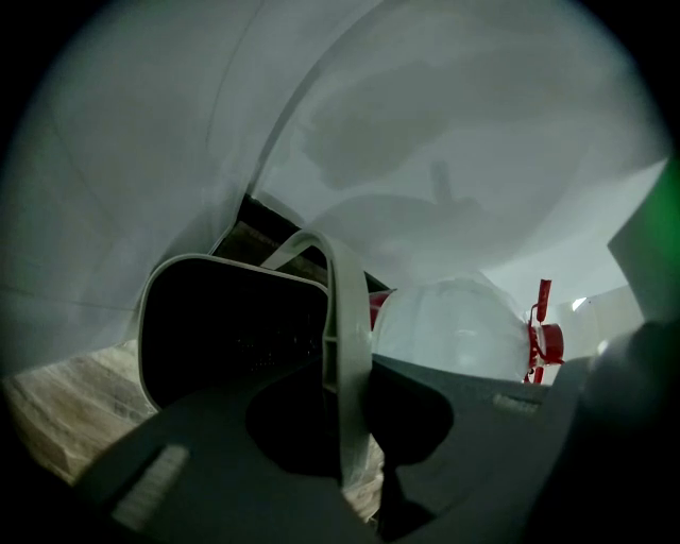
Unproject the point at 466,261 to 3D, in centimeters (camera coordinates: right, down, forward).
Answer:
(29.2, -2.5, 31.6)

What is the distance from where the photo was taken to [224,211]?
0.673 feet

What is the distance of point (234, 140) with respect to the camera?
97 millimetres

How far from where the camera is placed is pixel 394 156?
0.178 metres

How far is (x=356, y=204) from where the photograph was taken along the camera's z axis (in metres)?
0.263

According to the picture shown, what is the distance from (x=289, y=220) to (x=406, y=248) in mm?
259

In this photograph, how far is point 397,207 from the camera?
0.816 feet

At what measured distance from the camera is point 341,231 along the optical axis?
0.329 meters

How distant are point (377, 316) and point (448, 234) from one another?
20.5 centimetres

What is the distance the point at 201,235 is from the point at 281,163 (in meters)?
0.160

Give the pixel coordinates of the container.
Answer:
(230,329)

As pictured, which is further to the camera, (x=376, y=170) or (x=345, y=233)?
(x=345, y=233)

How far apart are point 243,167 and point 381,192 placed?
0.650 ft

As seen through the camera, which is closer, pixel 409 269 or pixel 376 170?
pixel 376 170

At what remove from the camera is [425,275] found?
405 mm

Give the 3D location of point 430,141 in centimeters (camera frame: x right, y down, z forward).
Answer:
(11.0, -16.1, 14.8)

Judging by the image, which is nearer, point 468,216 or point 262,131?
point 262,131

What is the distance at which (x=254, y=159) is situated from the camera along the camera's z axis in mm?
170
